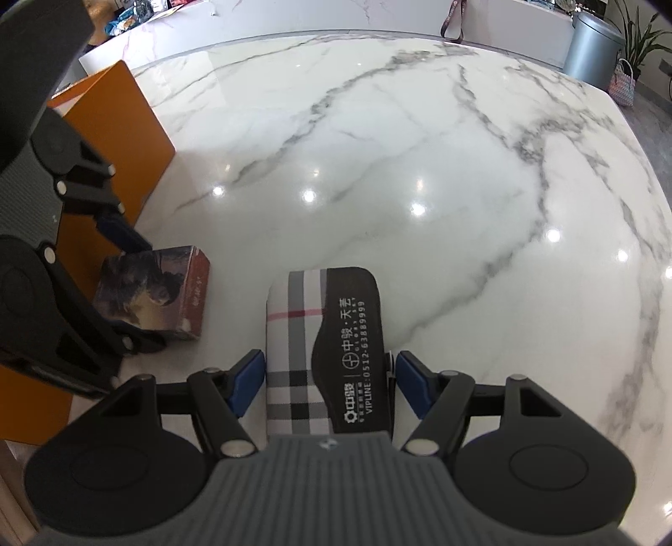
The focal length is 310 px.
the spot at (388,155) z distance from camera (centimeters) = 22.5
the spot at (417,176) z distance from camera (centimeters) = 21.3
the spot at (281,66) z distance from camera (centimeters) = 31.1
the spot at (478,419) z distance from camera (centimeters) = 13.0
the spot at (374,345) z distance from camera (centimeters) = 12.6
the spot at (365,321) z distance from camera (centimeters) = 13.2
